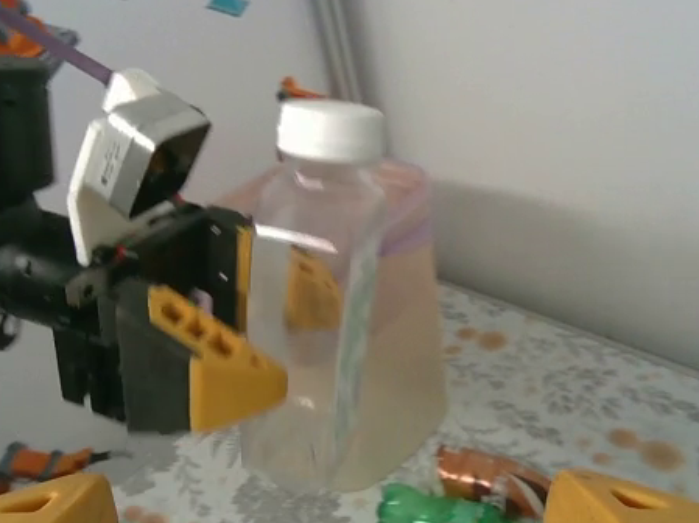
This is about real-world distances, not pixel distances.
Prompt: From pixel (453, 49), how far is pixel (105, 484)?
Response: ~815 mm

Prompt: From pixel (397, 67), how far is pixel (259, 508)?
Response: ~636 mm

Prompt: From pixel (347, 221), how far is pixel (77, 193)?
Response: ~111 mm

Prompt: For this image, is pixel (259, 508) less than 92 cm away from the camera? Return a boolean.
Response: true

